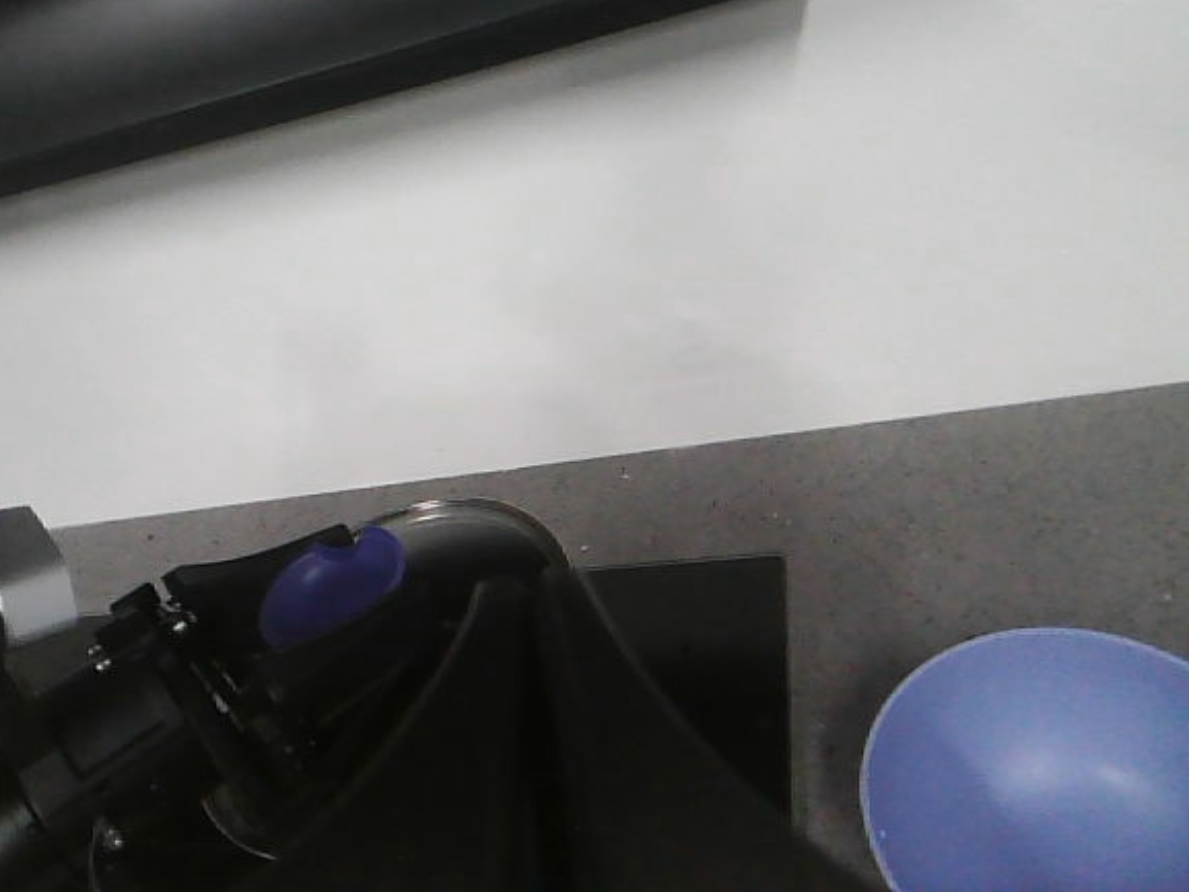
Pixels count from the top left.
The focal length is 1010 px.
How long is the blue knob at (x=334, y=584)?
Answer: Roughly 6.0 centimeters.
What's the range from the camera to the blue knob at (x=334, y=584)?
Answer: Roughly 39.3 centimeters.
